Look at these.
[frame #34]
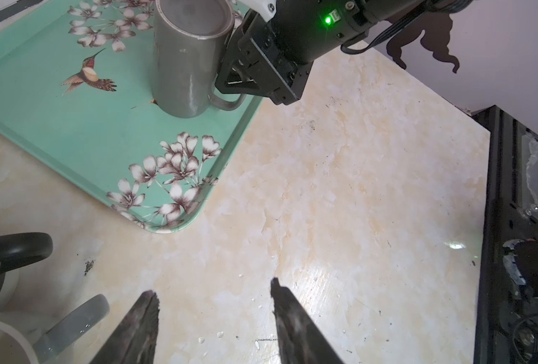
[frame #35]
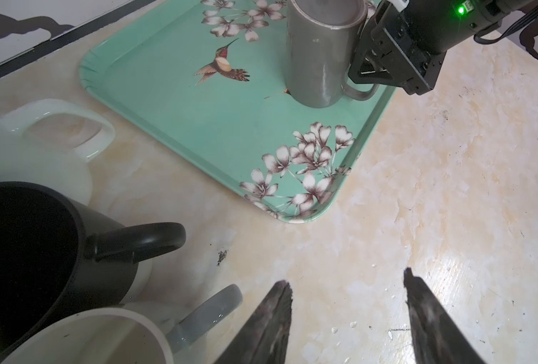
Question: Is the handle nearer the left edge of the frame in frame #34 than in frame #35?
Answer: yes

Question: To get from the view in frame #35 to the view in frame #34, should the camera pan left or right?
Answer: right

